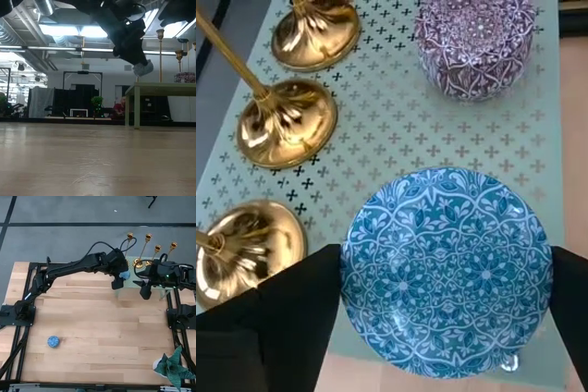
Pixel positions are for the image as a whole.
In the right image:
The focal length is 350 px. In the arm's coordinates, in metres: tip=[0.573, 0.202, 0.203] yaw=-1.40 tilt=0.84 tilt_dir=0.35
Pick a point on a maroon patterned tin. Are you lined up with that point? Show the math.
Maroon patterned tin: pixel (477, 44)
Going straight down, the gripper lands at: (441, 261)
Gap right in the image: about 0.020 m
Gap up in the image: about 0.112 m
Image right, in the arm's axes = (cos(yaw), sin(yaw)) = (cos(-1.40), sin(-1.40)) = (0.170, -0.985)
Image up, in the arm's axes = (-sin(yaw), cos(yaw)) = (0.985, 0.170)
Move = gap right * image right + gap up * image up = 0.020 * (0.170, -0.985) + 0.112 * (0.985, 0.170) = (0.114, -0.001) m
New position = tip + move = (0.573, 0.202) + (0.114, -0.001) = (0.687, 0.201) m
Length of the move = sqrt(0.114^2 + (-0.001)^2) = 0.114 m
Lined up (within 0.02 m)? 0.114 >= 0.02, so no
